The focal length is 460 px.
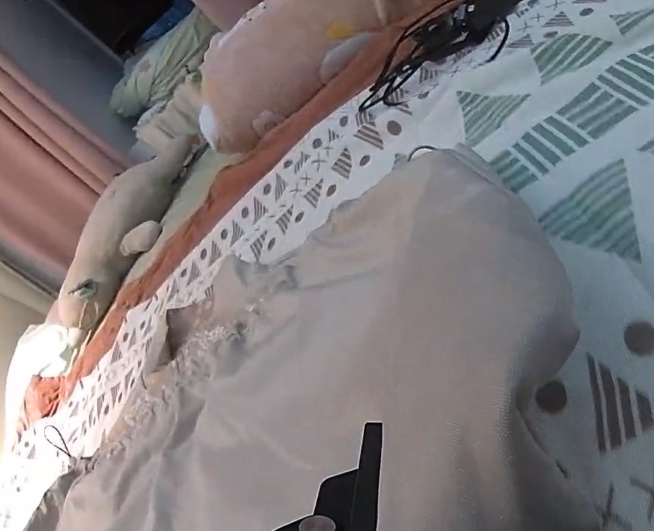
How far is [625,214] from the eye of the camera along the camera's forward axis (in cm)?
17.6

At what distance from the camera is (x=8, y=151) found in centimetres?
132.5

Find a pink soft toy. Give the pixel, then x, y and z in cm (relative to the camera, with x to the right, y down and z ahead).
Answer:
[325, 30], at (-1.5, -41.7, 77.4)

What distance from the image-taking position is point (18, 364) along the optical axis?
1.27 meters

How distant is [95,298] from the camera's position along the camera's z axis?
115.2 centimetres

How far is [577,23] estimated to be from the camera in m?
0.32

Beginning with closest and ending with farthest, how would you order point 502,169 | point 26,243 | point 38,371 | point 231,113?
point 502,169 → point 231,113 → point 38,371 → point 26,243

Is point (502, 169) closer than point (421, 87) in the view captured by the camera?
Yes

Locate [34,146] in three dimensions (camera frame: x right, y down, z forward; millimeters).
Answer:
(-983, -414, 1336)

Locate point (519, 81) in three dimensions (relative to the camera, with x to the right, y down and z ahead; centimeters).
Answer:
(14.0, -14.4, 32.1)

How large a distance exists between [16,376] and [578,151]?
1569 mm

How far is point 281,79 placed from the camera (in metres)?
0.82

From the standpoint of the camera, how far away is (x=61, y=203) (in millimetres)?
1470

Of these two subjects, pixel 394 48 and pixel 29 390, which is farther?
pixel 29 390

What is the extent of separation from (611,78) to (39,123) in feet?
5.14

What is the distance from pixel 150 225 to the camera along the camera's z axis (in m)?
1.18

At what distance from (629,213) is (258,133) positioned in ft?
2.54

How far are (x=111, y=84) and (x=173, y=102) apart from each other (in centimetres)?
36.6
